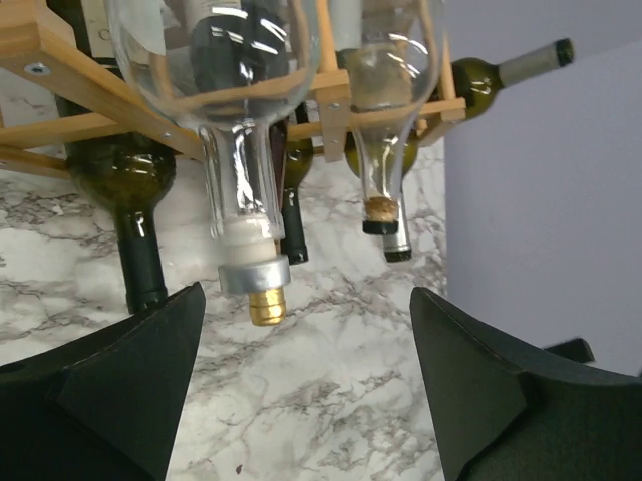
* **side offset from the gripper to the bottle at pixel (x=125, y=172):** left 133 mm
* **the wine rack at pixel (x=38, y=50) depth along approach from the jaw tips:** 48 mm
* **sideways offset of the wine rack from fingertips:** left 86 mm
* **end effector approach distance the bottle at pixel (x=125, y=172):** 134 mm
